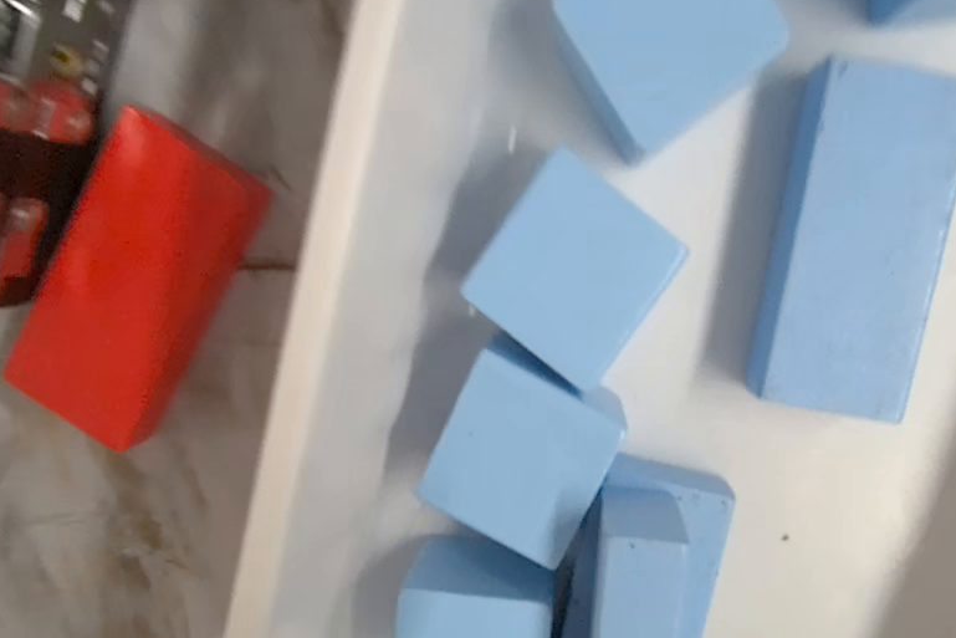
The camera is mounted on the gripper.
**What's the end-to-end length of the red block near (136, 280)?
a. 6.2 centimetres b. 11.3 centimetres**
a

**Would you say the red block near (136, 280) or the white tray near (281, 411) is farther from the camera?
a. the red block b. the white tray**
a

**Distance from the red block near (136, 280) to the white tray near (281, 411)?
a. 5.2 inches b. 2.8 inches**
b

